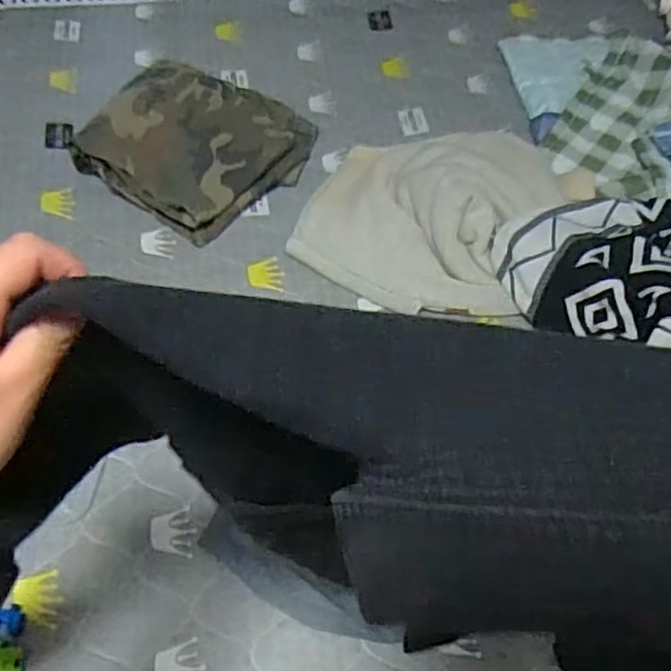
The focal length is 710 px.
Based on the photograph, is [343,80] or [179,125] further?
[343,80]

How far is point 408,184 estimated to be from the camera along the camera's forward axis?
1.15 metres

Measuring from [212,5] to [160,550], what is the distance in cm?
108.5

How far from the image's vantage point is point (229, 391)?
0.812 feet

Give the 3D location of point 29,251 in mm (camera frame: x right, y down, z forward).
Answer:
(-119, -33, 275)

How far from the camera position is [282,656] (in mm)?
803

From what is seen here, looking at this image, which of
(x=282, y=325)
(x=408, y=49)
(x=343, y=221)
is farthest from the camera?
(x=408, y=49)

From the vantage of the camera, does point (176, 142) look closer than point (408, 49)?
Yes

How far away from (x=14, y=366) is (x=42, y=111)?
3.727 feet

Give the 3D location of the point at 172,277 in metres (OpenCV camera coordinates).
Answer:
(-0.252, -0.089, 1.097)

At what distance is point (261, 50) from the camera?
1.38 m

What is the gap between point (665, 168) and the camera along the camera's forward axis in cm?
116.0

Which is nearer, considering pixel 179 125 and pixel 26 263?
pixel 26 263

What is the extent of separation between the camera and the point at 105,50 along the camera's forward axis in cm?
133.4

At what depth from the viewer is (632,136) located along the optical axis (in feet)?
4.19

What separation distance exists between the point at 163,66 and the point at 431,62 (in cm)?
51.1

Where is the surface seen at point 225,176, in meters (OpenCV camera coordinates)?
(-0.177, -0.255, 1.142)

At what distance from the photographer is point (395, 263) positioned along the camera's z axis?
43.42 inches

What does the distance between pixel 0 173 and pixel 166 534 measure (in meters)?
0.68

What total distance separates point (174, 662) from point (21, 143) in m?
0.88

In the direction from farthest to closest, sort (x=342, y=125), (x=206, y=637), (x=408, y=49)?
(x=408, y=49), (x=342, y=125), (x=206, y=637)

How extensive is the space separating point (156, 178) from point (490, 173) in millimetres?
525

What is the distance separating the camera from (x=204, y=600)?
2.731 ft
